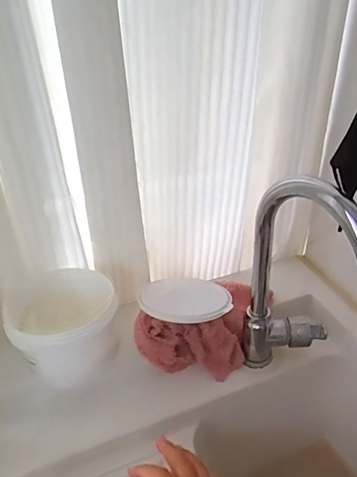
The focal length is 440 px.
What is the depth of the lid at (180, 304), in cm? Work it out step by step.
Endpoints: (138, 301), (232, 301)
Physical size ≈ 13.1 cm
Size in the image = 232 - 138 = 94 px
Depth = focal length × physical size / size in the image = 440 × 13.1 / 94 = 61.3 cm
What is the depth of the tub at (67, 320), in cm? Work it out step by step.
Endpoints: (60, 268), (60, 388)
Physical size ≈ 15.5 cm
Size in the image = 388 - 268 = 120 px
Depth = focal length × physical size / size in the image = 440 × 15.5 / 120 = 56.8 cm
